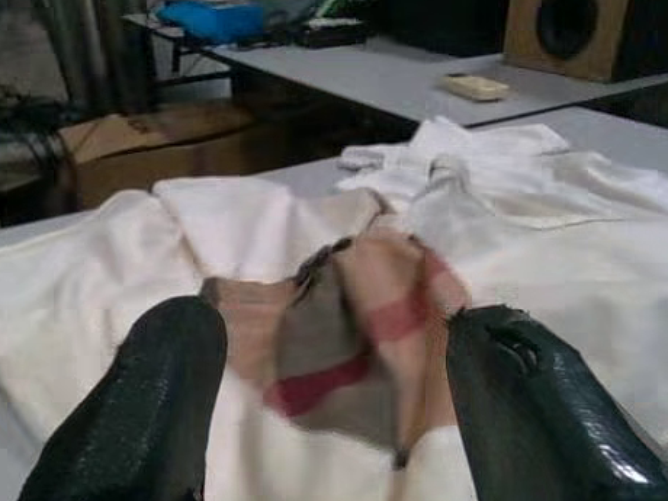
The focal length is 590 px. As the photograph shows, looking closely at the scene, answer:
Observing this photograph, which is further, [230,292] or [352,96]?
[352,96]

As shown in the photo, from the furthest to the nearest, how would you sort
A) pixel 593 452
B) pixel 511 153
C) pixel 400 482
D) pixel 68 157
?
pixel 68 157
pixel 511 153
pixel 400 482
pixel 593 452

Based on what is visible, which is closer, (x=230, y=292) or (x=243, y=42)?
(x=230, y=292)

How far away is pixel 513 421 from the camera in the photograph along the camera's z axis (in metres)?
0.07

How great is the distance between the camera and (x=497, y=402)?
0.266ft

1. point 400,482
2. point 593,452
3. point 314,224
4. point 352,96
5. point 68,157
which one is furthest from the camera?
point 68,157

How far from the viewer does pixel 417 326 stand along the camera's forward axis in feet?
0.79

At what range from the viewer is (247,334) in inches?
10.89

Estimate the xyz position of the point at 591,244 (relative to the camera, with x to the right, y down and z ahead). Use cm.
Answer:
(12.7, -0.2, 30.1)

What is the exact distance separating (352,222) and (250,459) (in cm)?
23.5

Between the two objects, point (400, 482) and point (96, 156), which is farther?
point (96, 156)

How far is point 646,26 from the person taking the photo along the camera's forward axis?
872 mm

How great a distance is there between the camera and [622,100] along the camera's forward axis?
0.88m

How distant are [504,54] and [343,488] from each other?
0.96 meters

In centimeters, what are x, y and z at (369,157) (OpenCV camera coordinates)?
(3.4, -9.2, 60.6)

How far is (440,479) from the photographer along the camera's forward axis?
0.631ft

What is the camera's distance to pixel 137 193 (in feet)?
1.58

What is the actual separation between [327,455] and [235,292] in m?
0.11

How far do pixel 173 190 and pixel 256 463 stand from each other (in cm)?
31.0

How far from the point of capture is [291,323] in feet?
0.88

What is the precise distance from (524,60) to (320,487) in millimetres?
933

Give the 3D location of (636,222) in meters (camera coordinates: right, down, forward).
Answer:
(0.161, -0.014, 0.325)

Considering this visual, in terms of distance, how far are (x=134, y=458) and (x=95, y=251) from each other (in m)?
0.38
